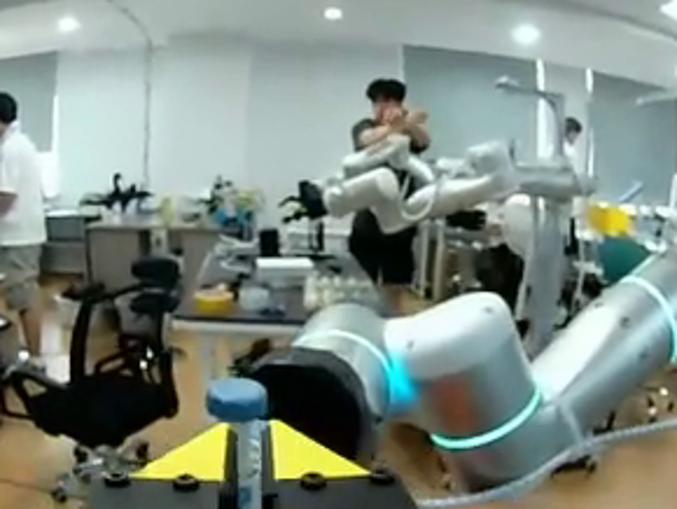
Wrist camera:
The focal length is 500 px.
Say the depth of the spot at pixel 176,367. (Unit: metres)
2.82
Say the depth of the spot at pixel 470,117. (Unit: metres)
4.98
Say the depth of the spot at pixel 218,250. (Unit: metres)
2.34
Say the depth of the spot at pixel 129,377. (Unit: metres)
1.66
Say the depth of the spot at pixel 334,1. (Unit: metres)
3.56
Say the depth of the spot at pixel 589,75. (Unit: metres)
5.04
